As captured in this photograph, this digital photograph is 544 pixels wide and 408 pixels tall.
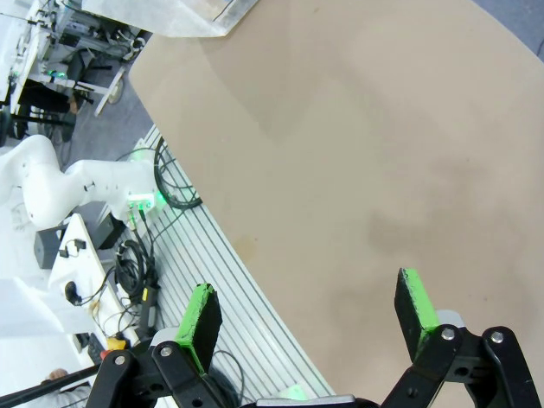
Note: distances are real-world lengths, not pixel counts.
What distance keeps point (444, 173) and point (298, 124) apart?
209mm

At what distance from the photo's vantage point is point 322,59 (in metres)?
0.419

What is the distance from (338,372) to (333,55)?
0.450 m

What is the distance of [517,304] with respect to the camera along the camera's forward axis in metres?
0.278

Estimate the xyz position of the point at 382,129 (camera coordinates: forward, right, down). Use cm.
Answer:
(37.7, 14.1, -9.6)

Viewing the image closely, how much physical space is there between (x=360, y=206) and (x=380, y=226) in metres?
0.037

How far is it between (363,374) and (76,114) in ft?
9.983

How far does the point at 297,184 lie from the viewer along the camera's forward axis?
434 millimetres

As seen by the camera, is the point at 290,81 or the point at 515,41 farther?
the point at 290,81

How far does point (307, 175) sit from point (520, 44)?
348 mm

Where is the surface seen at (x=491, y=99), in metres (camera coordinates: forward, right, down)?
(0.300, 0.265, -0.128)

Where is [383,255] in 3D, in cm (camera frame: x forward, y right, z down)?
(36.9, 13.8, 6.3)

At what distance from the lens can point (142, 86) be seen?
63.9 centimetres

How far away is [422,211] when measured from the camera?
0.346m

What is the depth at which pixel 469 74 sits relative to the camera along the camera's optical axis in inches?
12.36

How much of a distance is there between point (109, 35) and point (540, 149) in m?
2.654

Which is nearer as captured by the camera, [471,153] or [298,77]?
[471,153]

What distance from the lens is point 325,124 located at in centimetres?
41.6

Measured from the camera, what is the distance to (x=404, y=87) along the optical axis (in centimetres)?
36.1

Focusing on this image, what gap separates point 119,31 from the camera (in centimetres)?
203.5
